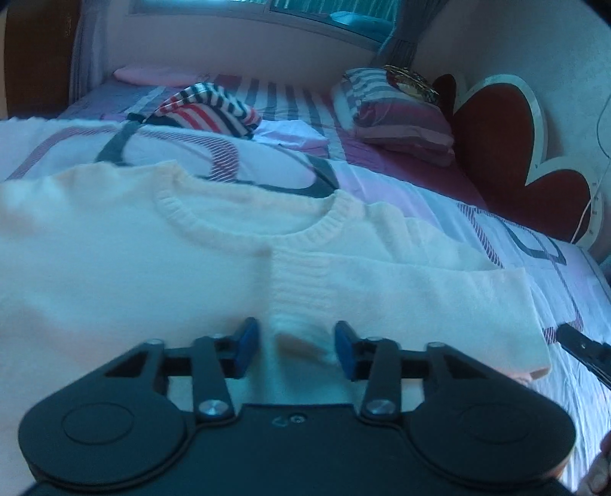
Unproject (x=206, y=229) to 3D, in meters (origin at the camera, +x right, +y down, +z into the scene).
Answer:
(-0.067, -0.021, 0.198)

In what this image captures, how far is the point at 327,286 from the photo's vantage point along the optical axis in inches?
7.30

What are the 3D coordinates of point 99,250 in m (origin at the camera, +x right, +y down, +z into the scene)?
(-0.134, -0.005, 0.156)

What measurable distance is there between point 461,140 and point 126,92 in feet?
5.68

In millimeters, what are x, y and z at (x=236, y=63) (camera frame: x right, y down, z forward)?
(-384, -1180, 1395)

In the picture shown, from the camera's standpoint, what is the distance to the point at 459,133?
1.28 meters

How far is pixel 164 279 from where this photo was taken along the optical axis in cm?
16.0

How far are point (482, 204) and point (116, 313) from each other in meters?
1.35

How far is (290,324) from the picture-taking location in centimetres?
16.2

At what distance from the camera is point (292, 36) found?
1.31 metres

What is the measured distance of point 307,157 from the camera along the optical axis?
325mm

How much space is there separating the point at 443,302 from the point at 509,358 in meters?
0.09

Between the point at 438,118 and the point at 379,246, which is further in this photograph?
the point at 438,118

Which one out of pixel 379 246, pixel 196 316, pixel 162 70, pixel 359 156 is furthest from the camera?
pixel 162 70

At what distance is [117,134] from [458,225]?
43.3cm

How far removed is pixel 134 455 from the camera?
3.9 cm

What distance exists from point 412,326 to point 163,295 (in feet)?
0.53

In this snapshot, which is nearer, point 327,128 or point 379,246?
point 379,246

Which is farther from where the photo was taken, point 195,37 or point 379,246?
point 195,37

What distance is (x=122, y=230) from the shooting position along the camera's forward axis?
17.3 cm

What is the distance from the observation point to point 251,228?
21.3cm

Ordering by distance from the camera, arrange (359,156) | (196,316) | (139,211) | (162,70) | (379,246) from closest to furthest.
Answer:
1. (196,316)
2. (139,211)
3. (379,246)
4. (359,156)
5. (162,70)

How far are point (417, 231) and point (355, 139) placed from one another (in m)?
1.00
